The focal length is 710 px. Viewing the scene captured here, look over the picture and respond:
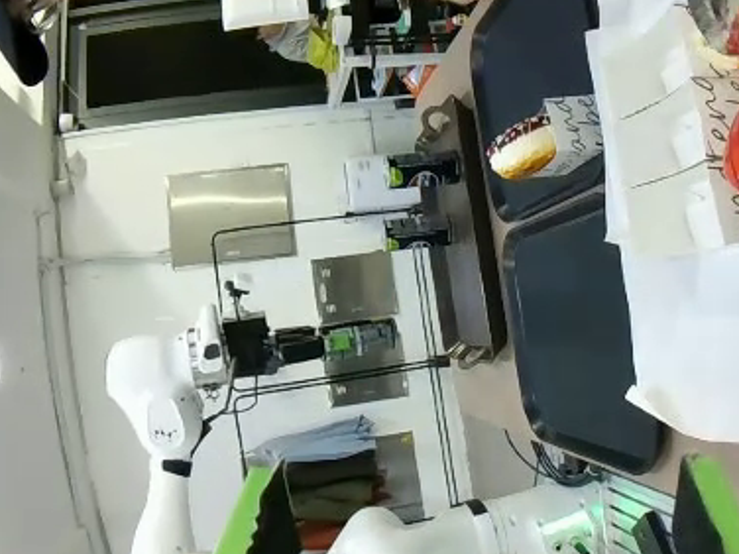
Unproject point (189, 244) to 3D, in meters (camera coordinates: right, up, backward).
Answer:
(-0.833, 0.147, -3.221)

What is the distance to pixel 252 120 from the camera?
3.308 metres

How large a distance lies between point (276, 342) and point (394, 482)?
2.148 m

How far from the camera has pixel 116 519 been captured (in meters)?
3.069

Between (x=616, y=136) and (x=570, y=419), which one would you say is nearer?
(x=616, y=136)

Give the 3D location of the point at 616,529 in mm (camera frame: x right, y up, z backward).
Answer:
(366, -387, -988)

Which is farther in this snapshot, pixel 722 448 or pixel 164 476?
pixel 164 476

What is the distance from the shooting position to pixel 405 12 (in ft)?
8.111

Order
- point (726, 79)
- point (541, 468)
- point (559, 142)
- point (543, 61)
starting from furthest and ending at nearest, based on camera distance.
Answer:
point (541, 468) > point (543, 61) > point (559, 142) > point (726, 79)

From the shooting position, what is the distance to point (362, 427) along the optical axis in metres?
3.021

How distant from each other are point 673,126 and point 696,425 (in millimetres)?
211

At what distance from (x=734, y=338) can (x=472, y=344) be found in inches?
27.04

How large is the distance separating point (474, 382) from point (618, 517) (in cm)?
32.7

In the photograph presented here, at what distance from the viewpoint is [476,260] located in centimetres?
104.2

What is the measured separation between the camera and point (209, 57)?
3904 mm

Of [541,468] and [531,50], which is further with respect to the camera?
[541,468]

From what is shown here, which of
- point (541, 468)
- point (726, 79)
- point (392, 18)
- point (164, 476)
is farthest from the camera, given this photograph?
point (392, 18)

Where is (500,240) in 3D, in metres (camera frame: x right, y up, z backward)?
(0.175, 0.049, -0.947)

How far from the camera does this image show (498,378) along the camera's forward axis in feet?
3.386

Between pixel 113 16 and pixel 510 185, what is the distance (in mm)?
3609

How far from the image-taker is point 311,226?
331.2cm

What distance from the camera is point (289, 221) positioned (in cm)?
328.9

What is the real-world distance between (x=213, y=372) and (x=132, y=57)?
340.4 cm
